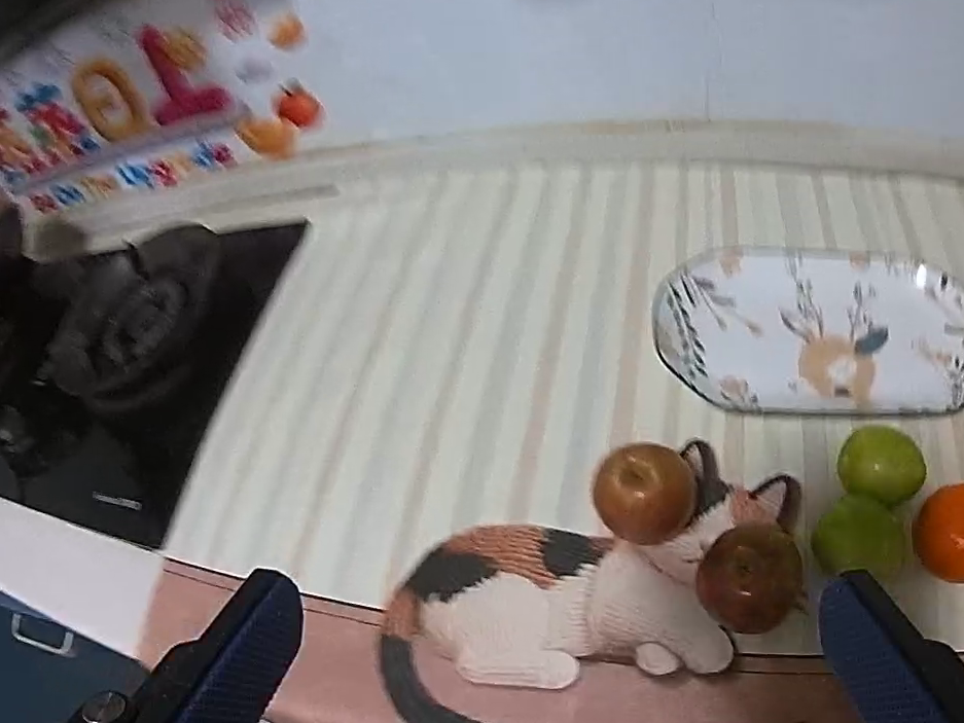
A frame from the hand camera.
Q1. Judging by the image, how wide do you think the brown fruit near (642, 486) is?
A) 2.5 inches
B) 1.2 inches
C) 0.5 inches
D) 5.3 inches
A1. A)

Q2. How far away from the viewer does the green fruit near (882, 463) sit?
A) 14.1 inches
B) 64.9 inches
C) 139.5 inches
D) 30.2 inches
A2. A)

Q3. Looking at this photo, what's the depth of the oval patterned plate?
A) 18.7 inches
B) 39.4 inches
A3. A)

